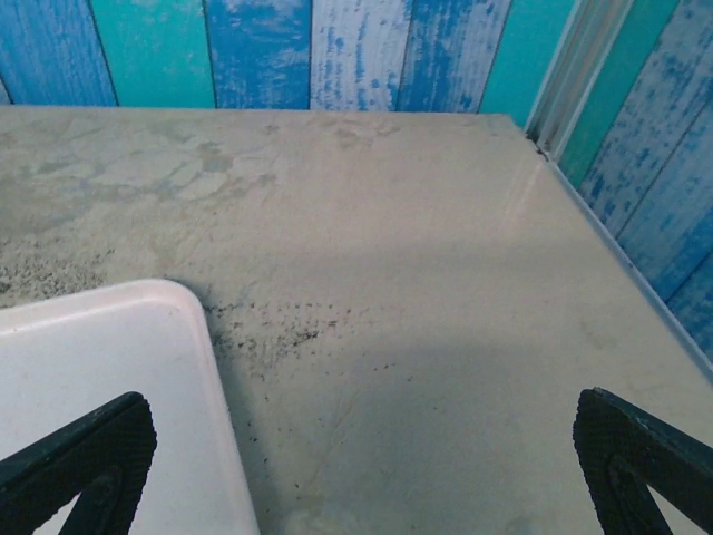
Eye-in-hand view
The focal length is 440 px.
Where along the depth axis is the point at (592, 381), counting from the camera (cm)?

I'd say 25.4 cm.

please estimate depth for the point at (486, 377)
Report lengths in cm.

I'd estimate 24.9 cm.

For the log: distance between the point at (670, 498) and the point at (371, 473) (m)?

I get 0.159 m.

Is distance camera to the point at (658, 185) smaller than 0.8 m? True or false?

True.

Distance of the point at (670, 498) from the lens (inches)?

It's about 2.6 in away.

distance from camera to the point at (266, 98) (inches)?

Roughly 17.6 in.

